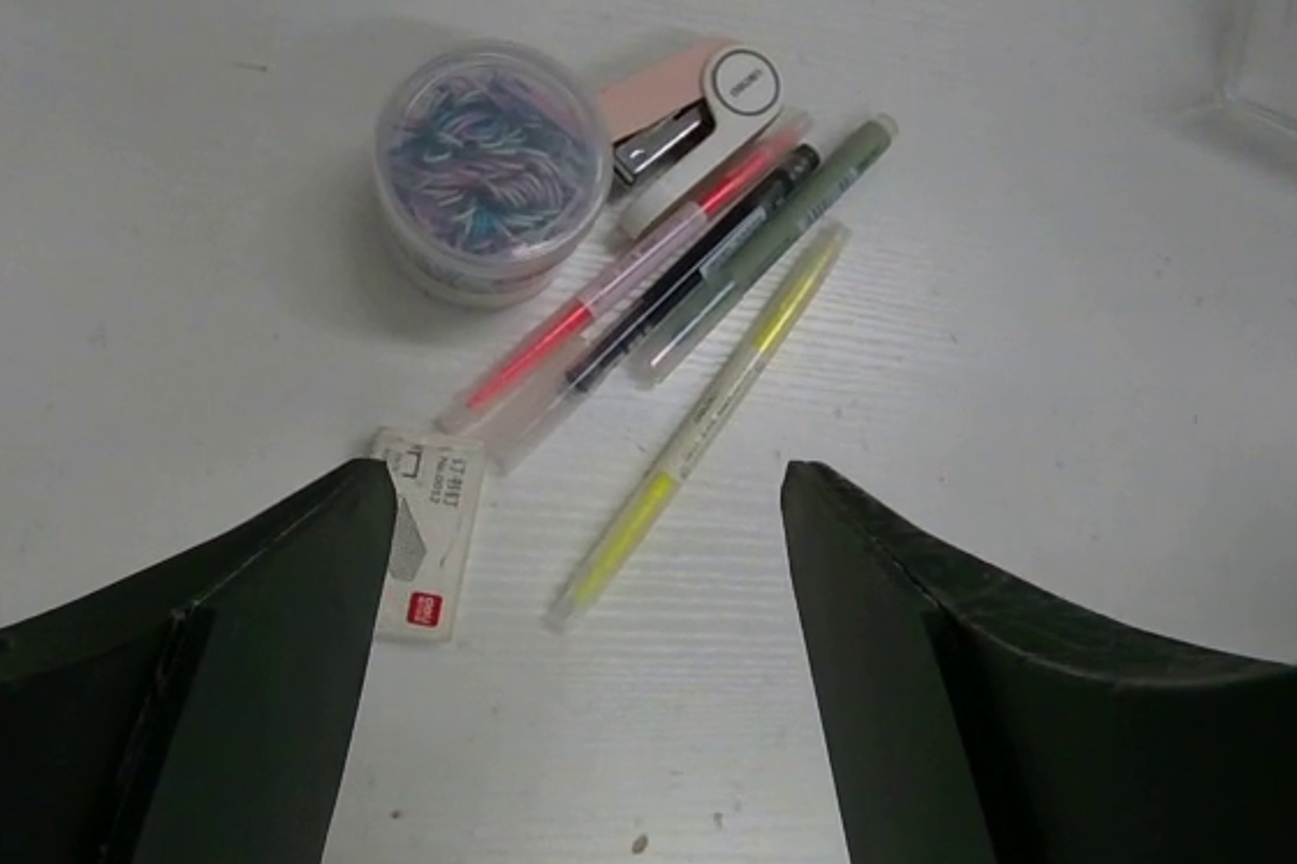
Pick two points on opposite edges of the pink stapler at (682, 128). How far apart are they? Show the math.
Real span ≈ 3.6 cm
Edge pixels: (637, 76), (716, 167)
Span in the image = √((716 − 637)² + (167 − 76)²) = 121 px
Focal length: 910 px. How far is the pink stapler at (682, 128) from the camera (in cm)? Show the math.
Distance = focal length × real span ÷ span in the image = 910 × 3.6 ÷ 121 = 27.1 cm
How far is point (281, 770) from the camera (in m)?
0.101
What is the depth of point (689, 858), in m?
0.264
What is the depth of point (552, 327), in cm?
26.7
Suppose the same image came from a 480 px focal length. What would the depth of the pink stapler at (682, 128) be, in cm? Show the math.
Distance = focal length × real span ÷ span in the image = 480 × 3.6 ÷ 121 = 14.3 cm
